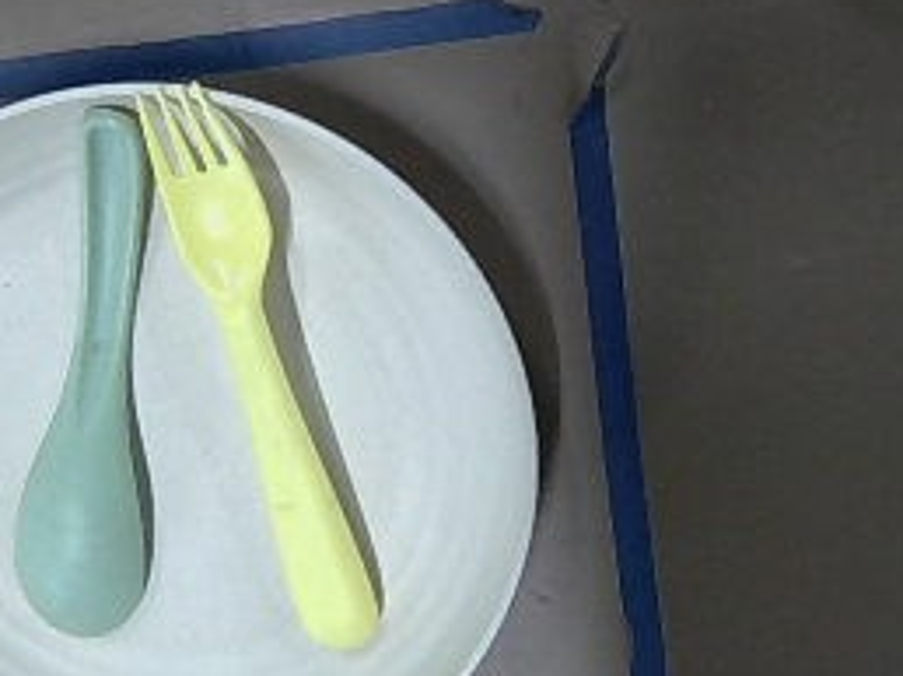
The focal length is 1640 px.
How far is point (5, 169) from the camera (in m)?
0.426
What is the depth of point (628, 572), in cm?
45.8
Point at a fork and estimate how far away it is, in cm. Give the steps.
Position in the image: (260, 369)
Endpoints: (177, 89), (363, 647)
Apparent size = √((363 - 177)² + (647 - 89)²) = 588 px
Actual size ≈ 15.8 cm
Depth = focal length × actual size / apparent size = 1640 × 15.8 / 588 = 44.1 cm
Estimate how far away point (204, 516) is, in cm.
45.6
